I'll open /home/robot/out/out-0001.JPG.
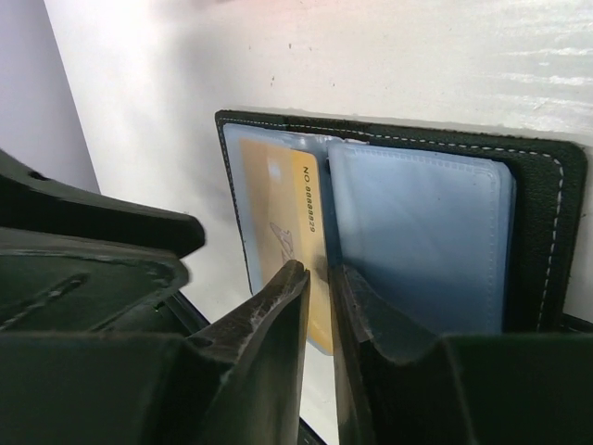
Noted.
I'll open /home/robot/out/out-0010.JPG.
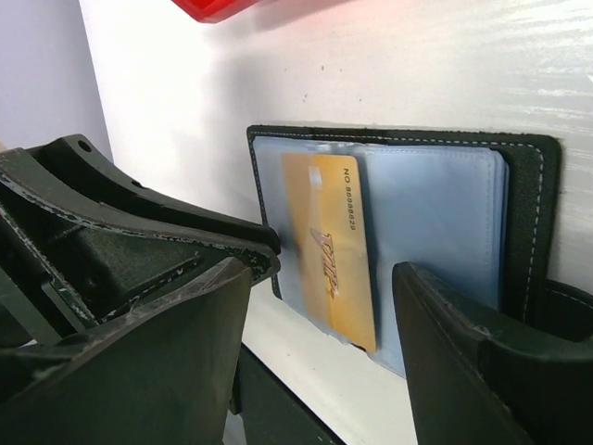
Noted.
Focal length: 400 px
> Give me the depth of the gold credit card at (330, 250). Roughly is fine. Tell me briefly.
About 7 inches.
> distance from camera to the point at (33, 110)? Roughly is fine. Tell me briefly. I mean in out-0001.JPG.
Roughly 21 inches.
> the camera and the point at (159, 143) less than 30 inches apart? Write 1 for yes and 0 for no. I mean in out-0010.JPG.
1
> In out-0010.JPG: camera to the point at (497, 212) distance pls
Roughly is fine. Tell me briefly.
About 4 inches from the camera.
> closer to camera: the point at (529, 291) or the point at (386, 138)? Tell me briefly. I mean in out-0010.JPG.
It's the point at (529, 291).
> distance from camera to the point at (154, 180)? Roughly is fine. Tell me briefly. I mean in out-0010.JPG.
17 inches or so.
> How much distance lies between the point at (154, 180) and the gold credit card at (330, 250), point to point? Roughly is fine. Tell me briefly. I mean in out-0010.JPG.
12 inches
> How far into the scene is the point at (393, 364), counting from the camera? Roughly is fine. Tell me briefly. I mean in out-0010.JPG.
Around 7 inches.
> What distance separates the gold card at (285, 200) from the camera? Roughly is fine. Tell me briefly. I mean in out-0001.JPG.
The depth is 7 inches.
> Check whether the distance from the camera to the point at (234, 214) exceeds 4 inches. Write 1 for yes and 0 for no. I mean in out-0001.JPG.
1
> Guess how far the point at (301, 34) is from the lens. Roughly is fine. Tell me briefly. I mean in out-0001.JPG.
Roughly 5 inches from the viewpoint.
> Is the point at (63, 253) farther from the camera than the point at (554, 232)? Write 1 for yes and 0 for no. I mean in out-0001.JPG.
1
